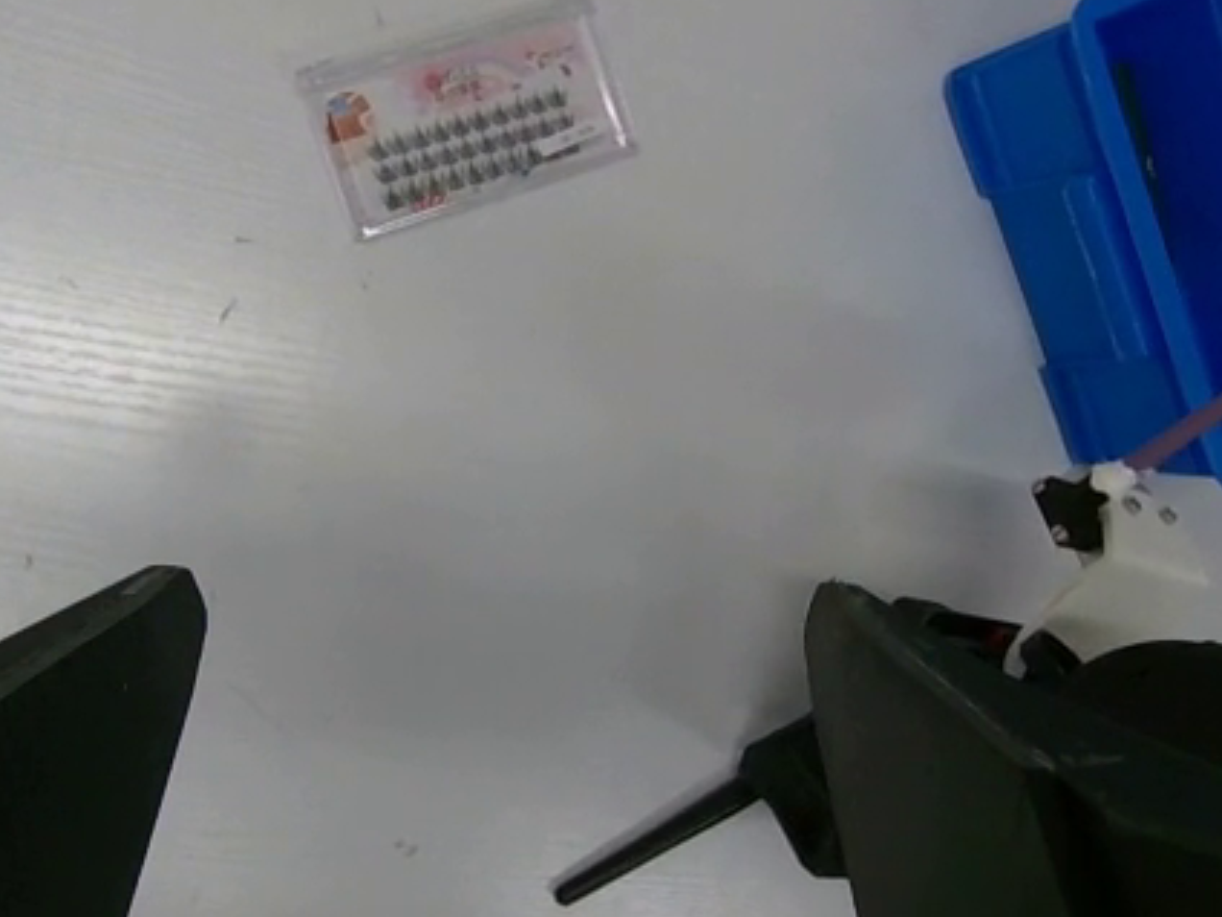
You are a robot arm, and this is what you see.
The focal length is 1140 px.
Can the hand, opened 3cm, get around the thing located at (471,116)? Yes or no?
No.
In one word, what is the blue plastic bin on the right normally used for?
Storage
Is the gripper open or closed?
The gripper is open, with a wide gap between its two dark fingers.
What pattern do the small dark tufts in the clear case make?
Three neat rows
What is the real-world size of the thing located at (471,116) at its longest?
11.5cm.
